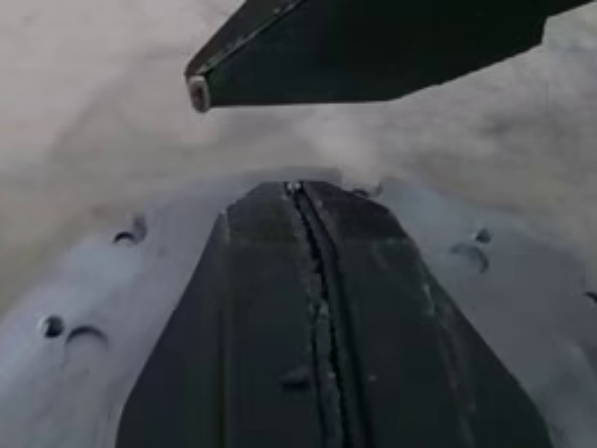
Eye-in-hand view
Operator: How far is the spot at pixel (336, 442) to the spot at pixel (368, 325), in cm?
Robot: 1.1
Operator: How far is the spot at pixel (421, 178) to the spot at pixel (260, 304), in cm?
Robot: 10.0
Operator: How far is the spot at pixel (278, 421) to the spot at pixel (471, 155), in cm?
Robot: 12.0
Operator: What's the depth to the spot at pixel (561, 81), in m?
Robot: 0.193
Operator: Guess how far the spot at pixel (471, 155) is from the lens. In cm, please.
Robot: 17.5
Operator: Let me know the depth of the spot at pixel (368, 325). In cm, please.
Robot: 7.1
